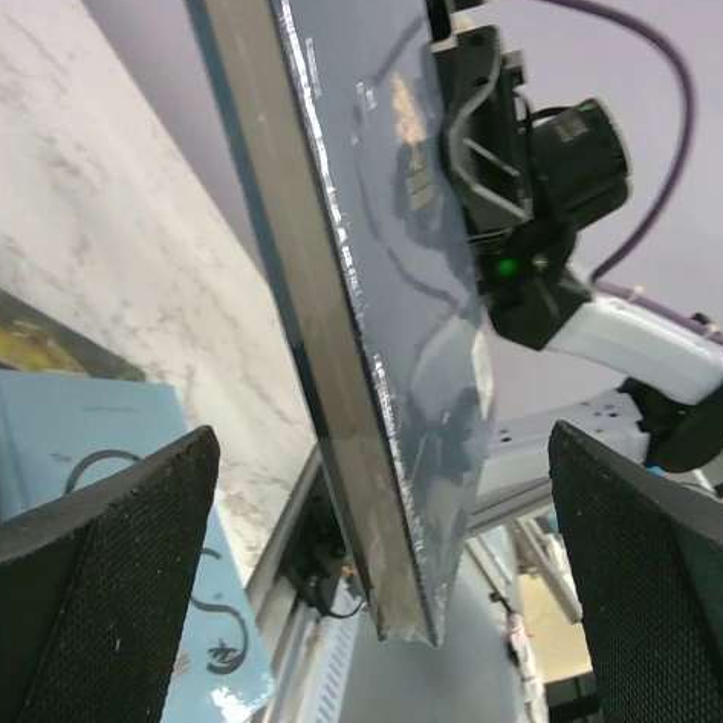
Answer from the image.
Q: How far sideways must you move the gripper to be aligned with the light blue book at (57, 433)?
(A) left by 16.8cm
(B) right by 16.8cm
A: (A) left by 16.8cm
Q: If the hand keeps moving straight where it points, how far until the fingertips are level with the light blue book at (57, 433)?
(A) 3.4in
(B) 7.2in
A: (A) 3.4in
